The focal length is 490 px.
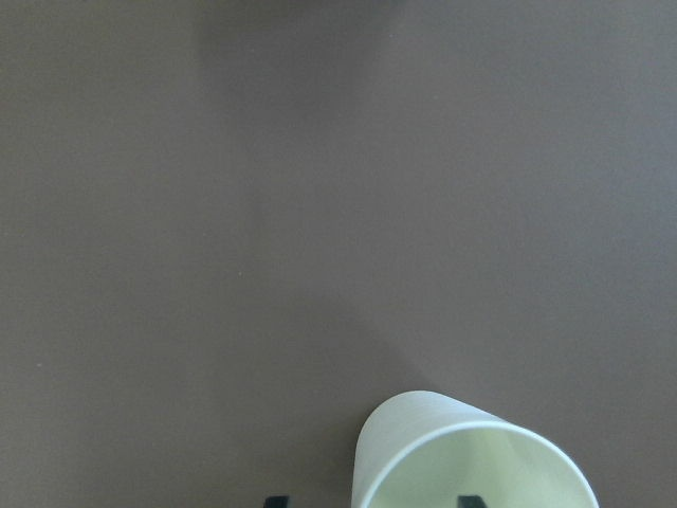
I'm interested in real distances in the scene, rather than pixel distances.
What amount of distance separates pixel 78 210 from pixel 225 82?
8.7cm

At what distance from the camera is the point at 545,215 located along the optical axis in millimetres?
232

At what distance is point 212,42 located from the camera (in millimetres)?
224

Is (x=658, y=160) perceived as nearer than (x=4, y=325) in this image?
No

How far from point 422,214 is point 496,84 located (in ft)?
0.235

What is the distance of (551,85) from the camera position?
0.768 ft

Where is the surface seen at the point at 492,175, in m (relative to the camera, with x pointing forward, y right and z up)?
(0.231, 0.072, 0.038)

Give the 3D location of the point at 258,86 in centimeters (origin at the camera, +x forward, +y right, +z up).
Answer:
(22.5, -3.7, 7.8)

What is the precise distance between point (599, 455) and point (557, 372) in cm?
4.4

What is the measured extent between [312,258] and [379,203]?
0.040 m

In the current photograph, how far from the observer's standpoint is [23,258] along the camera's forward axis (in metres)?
0.216

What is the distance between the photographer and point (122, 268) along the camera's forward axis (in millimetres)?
219

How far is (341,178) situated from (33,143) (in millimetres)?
138

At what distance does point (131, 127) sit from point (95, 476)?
0.510 feet

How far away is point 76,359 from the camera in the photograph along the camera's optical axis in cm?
21.6

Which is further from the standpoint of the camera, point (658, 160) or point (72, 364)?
point (658, 160)

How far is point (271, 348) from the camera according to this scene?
8.74 inches

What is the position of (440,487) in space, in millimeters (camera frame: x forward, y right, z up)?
(224, 46, -105)

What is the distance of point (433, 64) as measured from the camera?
9.08 inches

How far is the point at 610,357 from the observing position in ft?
0.762
